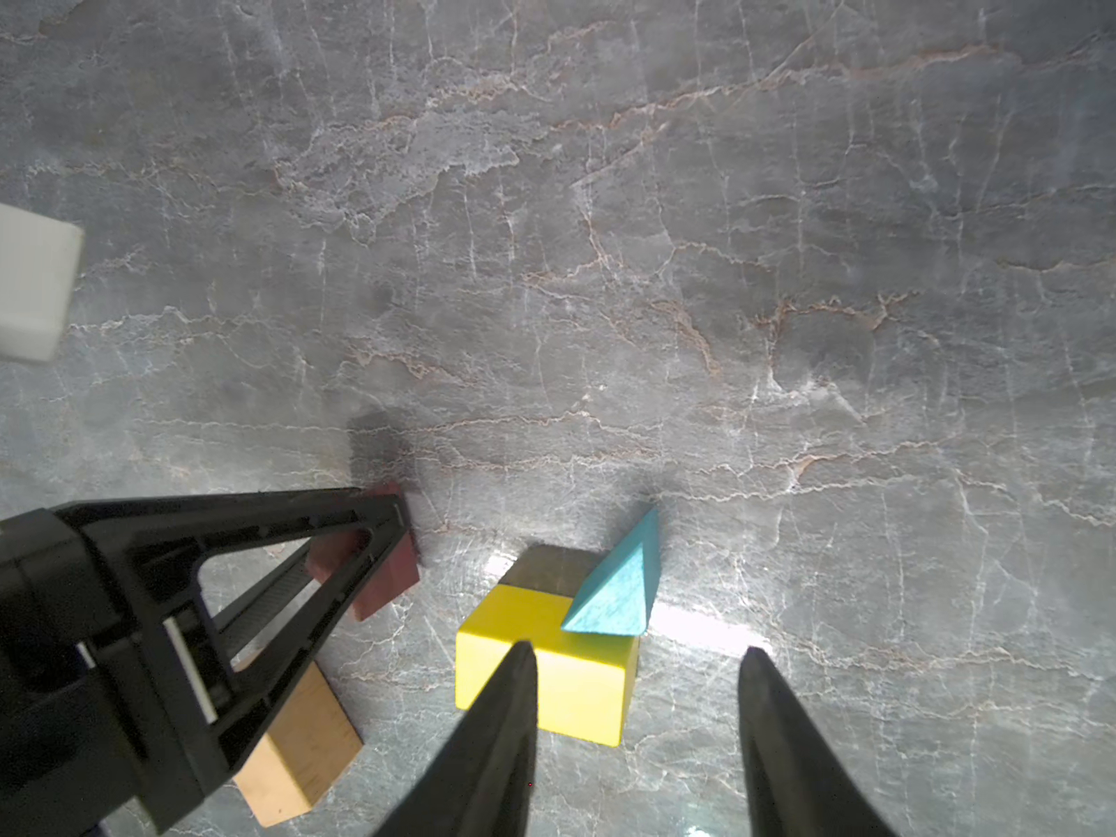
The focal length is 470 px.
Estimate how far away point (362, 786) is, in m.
0.221
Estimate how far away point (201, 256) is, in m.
0.190
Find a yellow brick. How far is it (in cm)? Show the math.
Position in the image: (587, 664)
Edge pixels: (456, 638), (632, 682)
Span in the image = sqrt((632 - 456)^2 + (682 - 638)^2) = 181 px
Physical span ≈ 6.1 cm
Depth = focal length * physical span / span in the image = 470 * 6.1 / 181 = 15.8 cm
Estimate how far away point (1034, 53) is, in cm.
13.0
